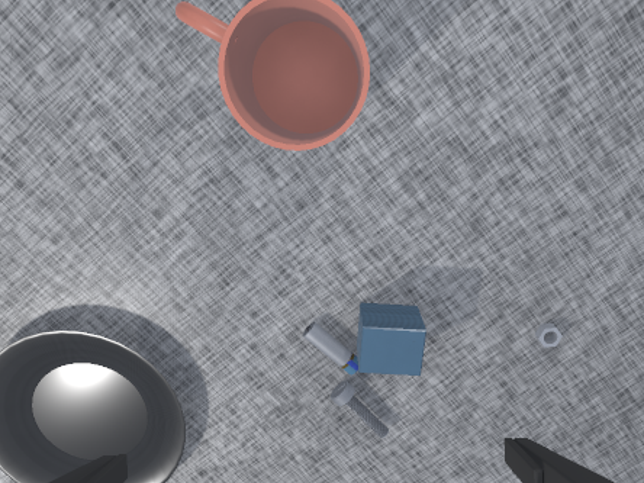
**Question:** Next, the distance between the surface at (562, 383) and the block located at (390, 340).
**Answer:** 16.6 cm

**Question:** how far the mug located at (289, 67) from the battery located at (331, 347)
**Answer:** 20.1 cm

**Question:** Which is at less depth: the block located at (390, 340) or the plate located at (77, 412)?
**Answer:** the block

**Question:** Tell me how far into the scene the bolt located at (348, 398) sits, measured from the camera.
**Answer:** 39.2 cm

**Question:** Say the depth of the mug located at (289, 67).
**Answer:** 34.3 cm

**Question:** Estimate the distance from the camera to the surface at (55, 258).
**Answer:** 38.9 cm

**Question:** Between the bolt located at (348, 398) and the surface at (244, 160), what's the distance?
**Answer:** 19.6 cm

